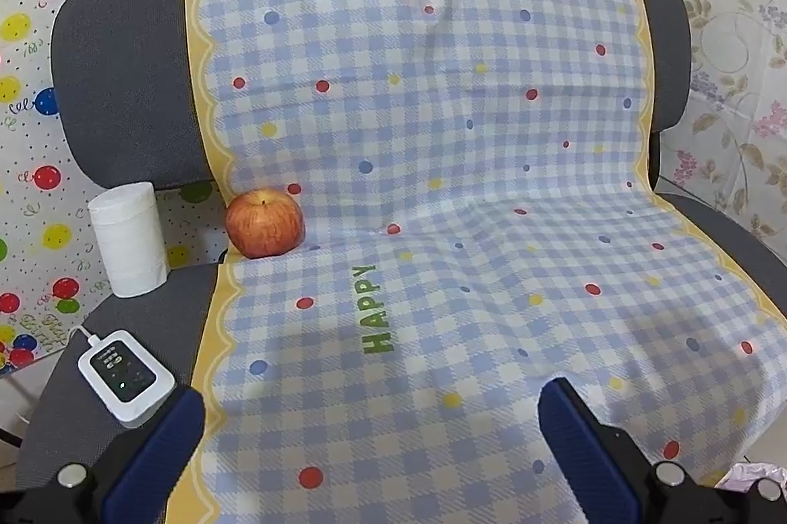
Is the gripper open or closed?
It is open.
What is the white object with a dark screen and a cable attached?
A small electronic device
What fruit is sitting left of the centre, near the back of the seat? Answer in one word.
Apple
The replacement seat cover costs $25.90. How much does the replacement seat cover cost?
The replacement seat cover costs $25.90.
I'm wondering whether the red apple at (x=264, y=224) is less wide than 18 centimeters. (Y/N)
Y
